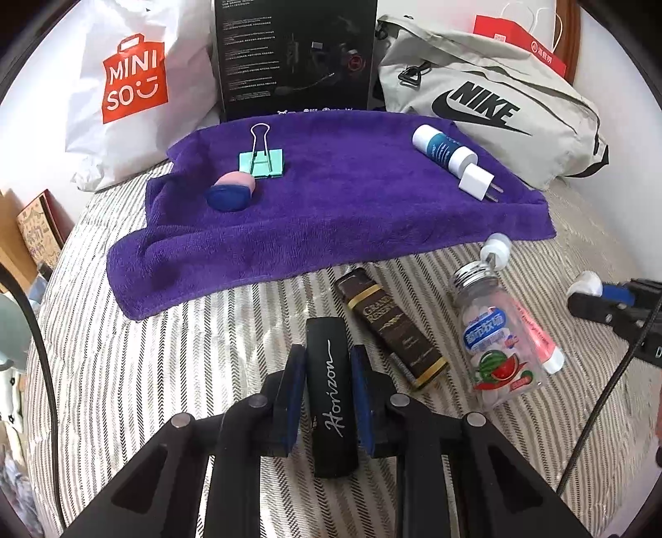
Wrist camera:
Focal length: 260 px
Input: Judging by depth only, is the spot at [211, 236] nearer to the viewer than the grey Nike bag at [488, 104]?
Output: yes
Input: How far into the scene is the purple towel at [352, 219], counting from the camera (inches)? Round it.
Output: around 5 inches
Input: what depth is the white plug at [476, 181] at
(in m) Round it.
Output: around 0.20 metres
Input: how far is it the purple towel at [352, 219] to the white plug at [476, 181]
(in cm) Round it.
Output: around 16 centimetres
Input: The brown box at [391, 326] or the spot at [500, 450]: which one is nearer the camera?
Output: the spot at [500, 450]
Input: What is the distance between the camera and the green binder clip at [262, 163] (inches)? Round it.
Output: around 8 inches
